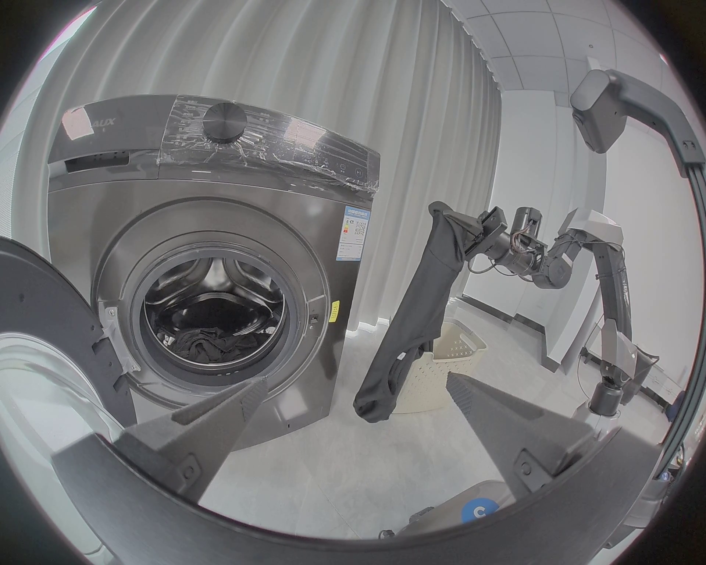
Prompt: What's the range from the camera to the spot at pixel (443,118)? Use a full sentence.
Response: Relative to the camera, the spot at pixel (443,118) sits at a depth of 37.2 in.

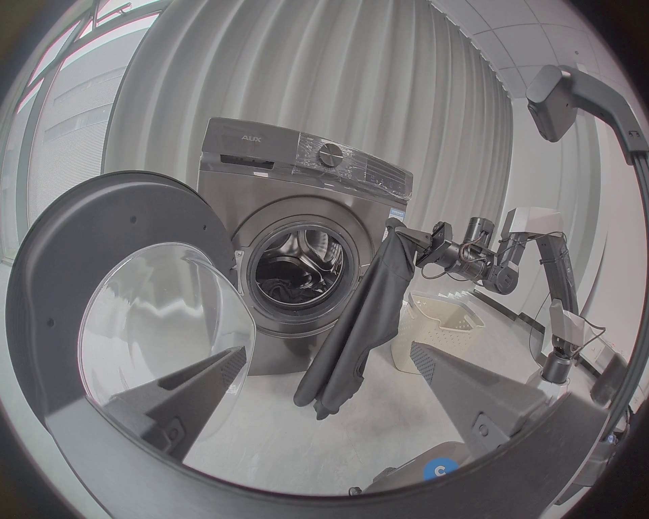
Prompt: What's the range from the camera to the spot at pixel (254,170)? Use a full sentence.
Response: Relative to the camera, the spot at pixel (254,170) sits at a depth of 13.8 in.

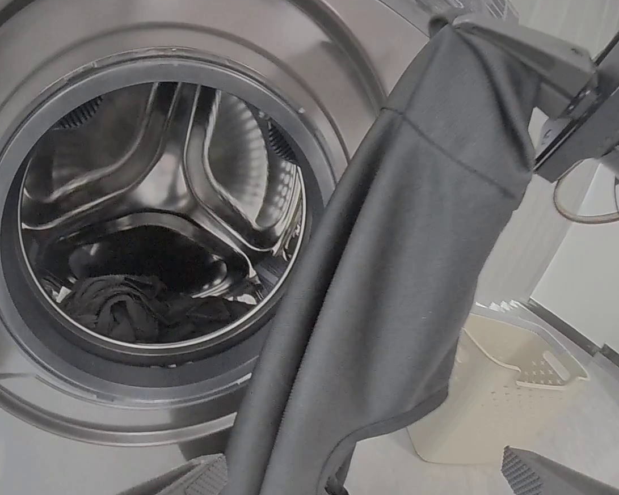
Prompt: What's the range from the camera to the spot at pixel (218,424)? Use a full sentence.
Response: Relative to the camera, the spot at pixel (218,424) sits at a depth of 13.1 in.

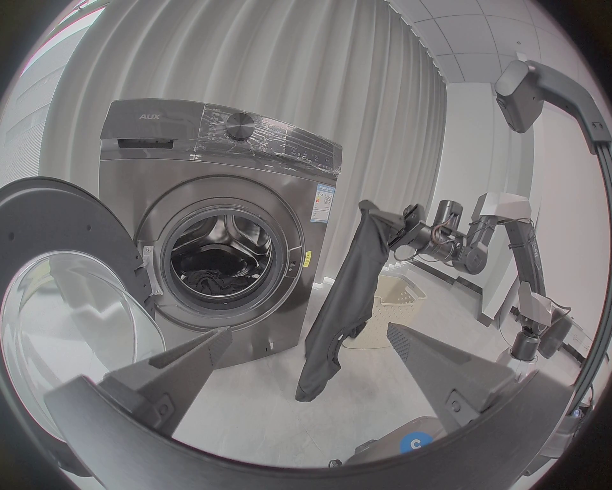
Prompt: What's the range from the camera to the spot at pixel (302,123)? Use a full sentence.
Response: Relative to the camera, the spot at pixel (302,123) sits at a depth of 29.3 in.

